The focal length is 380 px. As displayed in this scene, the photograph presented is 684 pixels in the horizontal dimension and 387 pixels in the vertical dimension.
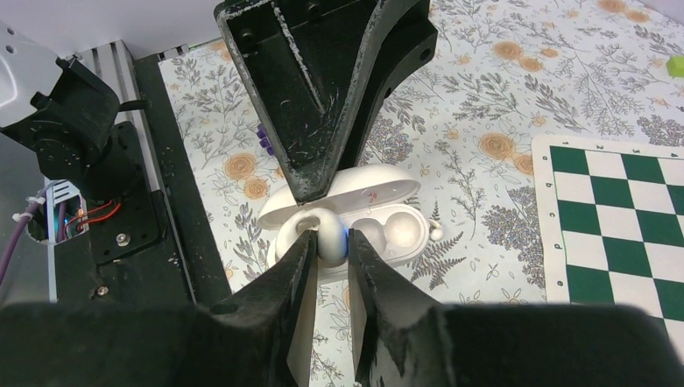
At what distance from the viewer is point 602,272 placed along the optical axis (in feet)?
1.17

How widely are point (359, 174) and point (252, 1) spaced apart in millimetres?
81

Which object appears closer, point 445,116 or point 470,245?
point 470,245

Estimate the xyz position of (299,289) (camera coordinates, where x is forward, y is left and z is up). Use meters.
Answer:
(0.097, 0.011, -0.025)

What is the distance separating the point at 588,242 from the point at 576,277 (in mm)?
42

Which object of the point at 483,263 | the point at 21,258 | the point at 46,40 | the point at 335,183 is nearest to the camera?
the point at 335,183

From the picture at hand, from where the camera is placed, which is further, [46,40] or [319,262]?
[46,40]

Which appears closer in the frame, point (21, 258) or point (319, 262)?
point (319, 262)

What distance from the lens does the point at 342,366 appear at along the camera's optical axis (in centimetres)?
32.3

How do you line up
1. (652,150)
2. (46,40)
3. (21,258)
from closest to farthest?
(21,258) → (652,150) → (46,40)

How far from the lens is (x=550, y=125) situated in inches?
17.98

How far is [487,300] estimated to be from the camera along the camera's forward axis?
34.7 centimetres

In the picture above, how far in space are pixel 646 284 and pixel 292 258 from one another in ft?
1.25

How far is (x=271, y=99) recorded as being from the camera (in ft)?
0.49

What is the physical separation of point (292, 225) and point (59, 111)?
284 mm

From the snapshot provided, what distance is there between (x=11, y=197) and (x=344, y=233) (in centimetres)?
49.8

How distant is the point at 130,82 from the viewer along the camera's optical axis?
546mm

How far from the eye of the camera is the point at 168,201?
1.420 ft

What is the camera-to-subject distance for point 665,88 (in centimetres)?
47.9

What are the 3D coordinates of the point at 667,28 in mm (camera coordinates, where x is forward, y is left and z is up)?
(543, -463, 235)

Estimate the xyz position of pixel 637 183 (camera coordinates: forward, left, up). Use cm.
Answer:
(40.5, -31.3, 1.1)

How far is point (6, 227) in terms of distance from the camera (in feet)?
1.38

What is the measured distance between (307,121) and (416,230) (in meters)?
0.06
